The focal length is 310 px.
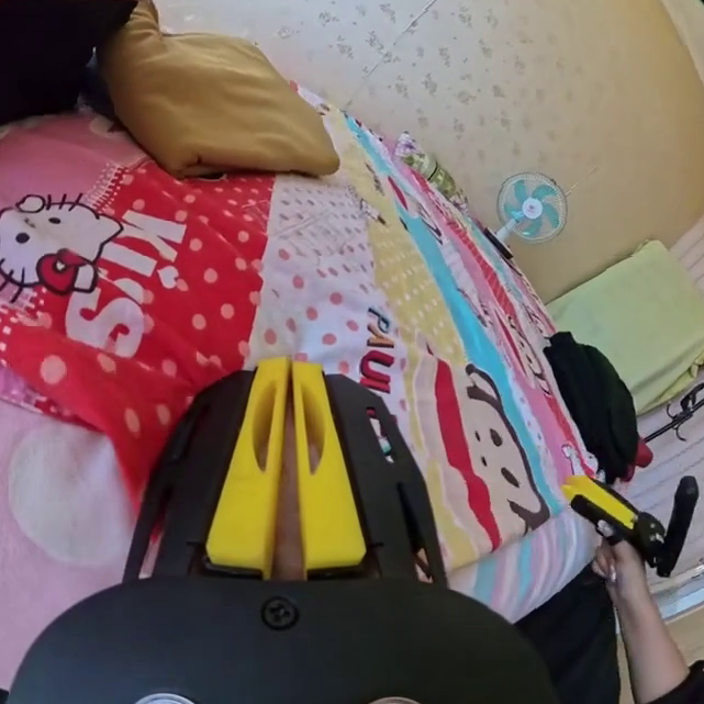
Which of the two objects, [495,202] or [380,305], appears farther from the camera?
[495,202]

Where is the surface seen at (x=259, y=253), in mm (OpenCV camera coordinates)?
(-68, -76, 221)

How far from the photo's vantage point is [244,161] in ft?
0.93

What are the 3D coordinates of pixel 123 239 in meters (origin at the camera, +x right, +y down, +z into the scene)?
(-0.136, -0.072, 0.150)

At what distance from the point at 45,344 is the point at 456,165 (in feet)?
6.90

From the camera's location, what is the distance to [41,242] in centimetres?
11.1

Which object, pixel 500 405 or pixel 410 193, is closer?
pixel 500 405

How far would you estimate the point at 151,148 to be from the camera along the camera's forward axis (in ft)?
0.72

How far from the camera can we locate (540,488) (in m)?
0.31

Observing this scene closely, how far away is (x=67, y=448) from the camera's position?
0.08 metres

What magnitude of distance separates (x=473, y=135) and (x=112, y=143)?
6.506 feet

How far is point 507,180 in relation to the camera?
1.66 m

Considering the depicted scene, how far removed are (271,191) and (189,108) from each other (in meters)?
0.13

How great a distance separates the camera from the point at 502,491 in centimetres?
25.2

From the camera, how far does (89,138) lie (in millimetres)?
188

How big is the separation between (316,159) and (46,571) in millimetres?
470

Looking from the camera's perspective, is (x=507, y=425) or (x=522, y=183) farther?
(x=522, y=183)

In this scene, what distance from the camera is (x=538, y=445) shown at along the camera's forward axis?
1.239ft

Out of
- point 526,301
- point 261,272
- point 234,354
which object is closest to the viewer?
point 234,354

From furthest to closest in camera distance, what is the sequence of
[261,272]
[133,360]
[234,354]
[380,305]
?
[380,305], [261,272], [234,354], [133,360]

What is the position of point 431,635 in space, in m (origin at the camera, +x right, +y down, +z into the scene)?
(0.017, 0.050, 0.042)

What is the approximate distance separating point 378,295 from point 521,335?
62.7 centimetres

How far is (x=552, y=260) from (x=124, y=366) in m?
2.90
